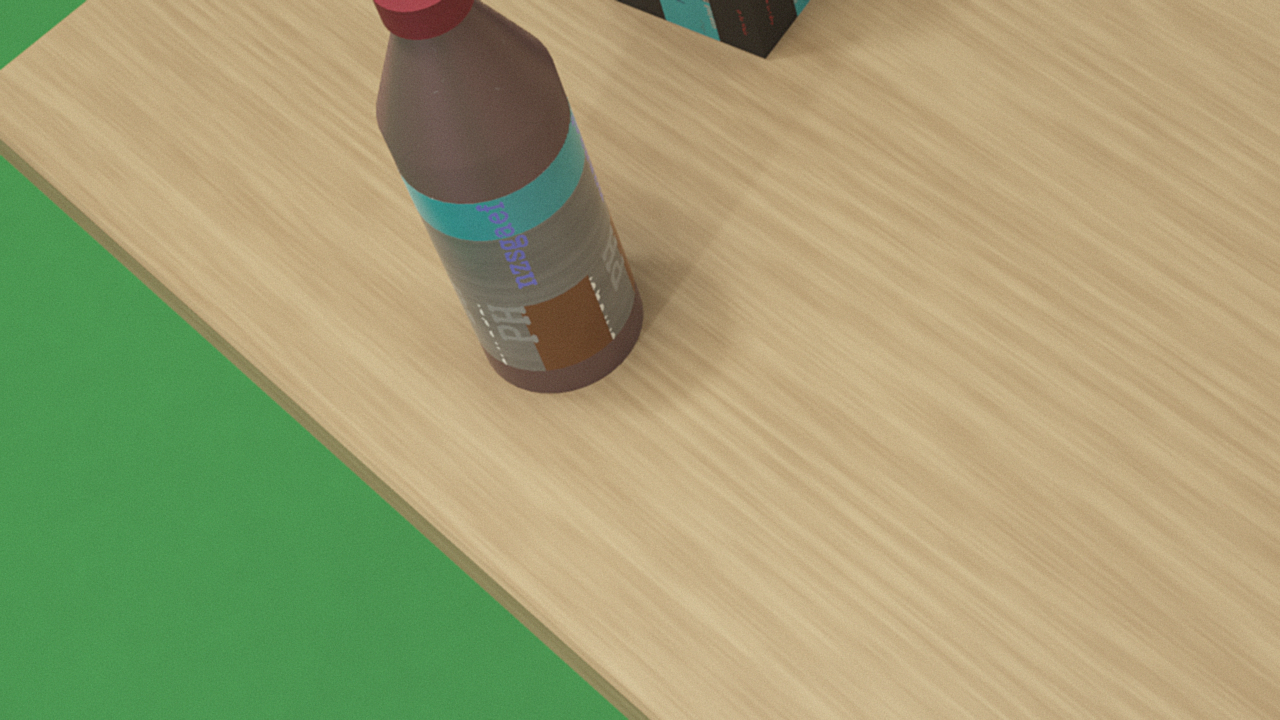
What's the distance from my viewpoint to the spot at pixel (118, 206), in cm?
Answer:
approximately 102.2 centimetres
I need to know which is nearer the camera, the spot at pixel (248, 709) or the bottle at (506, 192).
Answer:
the bottle at (506, 192)
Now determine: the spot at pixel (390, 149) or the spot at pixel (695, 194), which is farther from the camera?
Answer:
the spot at pixel (695, 194)
